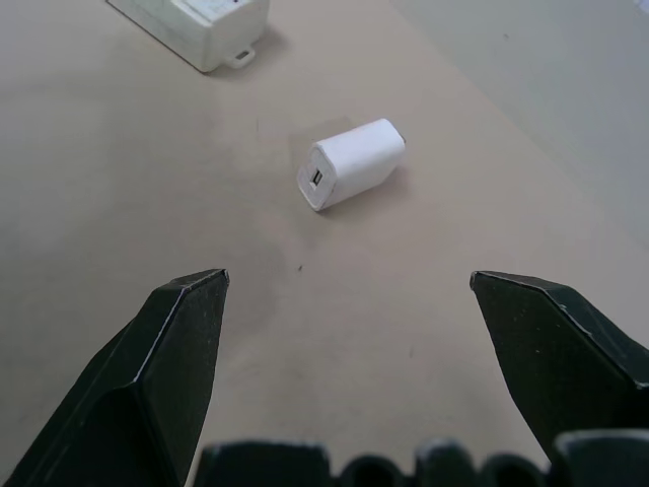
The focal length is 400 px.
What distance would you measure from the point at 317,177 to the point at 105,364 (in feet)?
0.482

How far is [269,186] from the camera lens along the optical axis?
0.660 feet

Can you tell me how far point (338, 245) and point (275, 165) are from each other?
53 mm

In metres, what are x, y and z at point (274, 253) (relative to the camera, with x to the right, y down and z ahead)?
(-0.020, 0.005, 0.184)

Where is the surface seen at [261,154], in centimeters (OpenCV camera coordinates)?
(-3.0, -4.6, 20.9)

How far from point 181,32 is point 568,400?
230 millimetres

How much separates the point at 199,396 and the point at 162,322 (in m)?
0.021

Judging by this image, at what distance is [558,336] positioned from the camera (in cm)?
6.9

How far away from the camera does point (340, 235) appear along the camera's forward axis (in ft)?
0.657

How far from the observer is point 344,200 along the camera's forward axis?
0.213 m

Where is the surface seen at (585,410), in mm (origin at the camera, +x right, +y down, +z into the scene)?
(43, 27, 64)

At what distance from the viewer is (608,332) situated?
0.211 feet

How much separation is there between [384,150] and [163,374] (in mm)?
162

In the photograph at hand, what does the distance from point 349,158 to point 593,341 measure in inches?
5.48

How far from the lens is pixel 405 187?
23.1 cm

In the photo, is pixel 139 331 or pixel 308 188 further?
pixel 308 188

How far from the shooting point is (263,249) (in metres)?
0.183

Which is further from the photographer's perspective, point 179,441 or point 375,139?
point 375,139

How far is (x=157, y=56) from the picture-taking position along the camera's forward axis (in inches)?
8.50

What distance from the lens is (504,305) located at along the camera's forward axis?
0.087 meters
